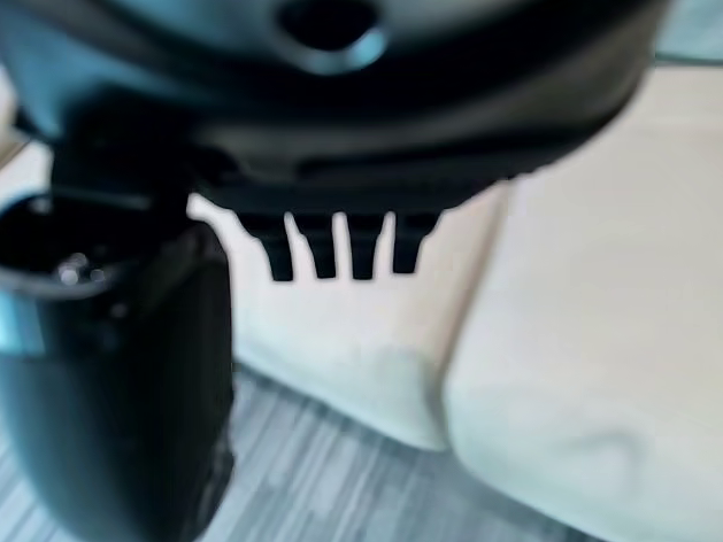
Of the point at (195,493) and the point at (423,119), the lower depth value goes to the point at (423,119).
The camera is separated from the point at (194,328) by 68 millimeters.
The point at (425,187) has a depth from the camera of 69 millimeters.
The point at (205,268) has a depth from the camera of 69 millimeters.
In this image, the depth of the point at (436,201) is roughly 74 millimeters.
The point at (128,261) sits 55 millimeters from the camera.
